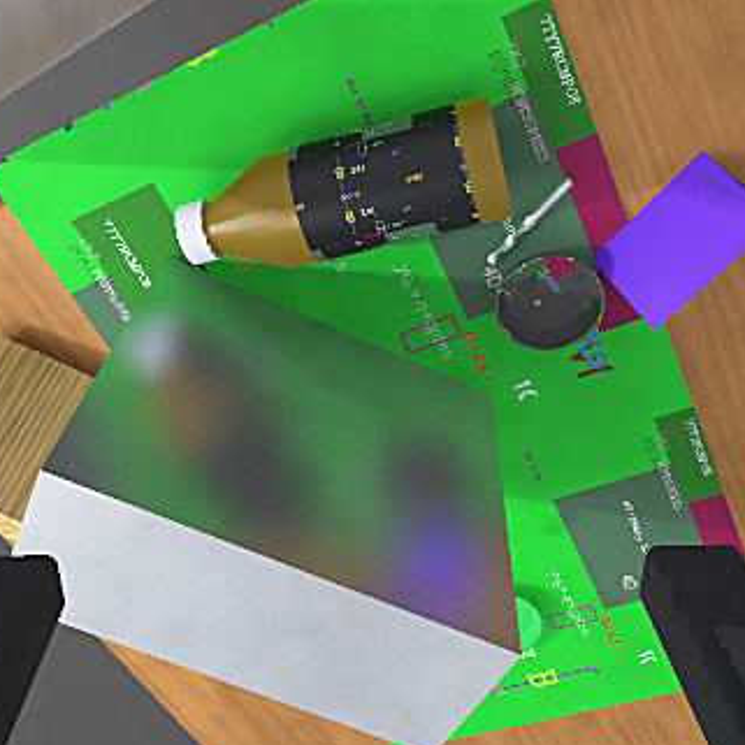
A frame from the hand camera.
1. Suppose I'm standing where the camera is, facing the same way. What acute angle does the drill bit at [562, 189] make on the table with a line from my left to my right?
52 degrees
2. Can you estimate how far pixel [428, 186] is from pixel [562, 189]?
86mm
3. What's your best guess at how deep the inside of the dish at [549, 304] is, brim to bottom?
12mm
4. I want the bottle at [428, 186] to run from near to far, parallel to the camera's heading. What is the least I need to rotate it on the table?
70 degrees
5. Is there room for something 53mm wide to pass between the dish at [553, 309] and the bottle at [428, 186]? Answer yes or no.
no
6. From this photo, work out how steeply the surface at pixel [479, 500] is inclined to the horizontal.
90 degrees
